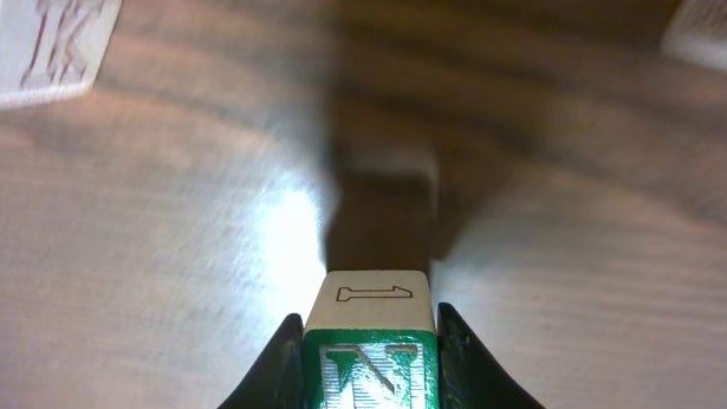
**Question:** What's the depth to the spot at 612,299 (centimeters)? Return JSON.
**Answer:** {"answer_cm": 10.9}

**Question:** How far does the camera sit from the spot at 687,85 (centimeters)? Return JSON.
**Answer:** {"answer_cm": 8.6}

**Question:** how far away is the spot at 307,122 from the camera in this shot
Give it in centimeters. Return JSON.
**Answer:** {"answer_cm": 9.6}

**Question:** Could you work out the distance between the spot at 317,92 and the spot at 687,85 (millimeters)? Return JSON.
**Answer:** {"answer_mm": 84}

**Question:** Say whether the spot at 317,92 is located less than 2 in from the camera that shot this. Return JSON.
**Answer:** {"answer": false}

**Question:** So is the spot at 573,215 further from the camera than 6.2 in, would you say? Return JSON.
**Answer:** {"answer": false}

